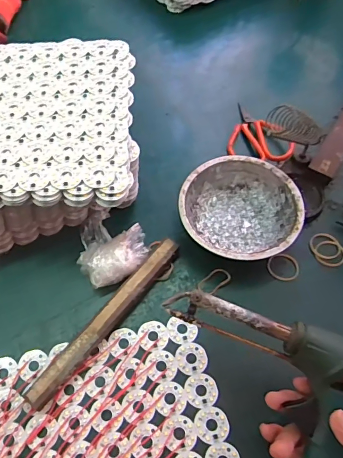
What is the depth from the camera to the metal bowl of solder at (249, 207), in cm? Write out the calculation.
Edges: (178, 207), (304, 207)
Actual size parallel to the image plane ≈ 14.1 cm
Apparent size = 304 − 178 = 126 px
Focal length ≈ 390 px
Depth = focal length × actual size / apparent size = 390 × 14.1 / 126 = 43.6 cm
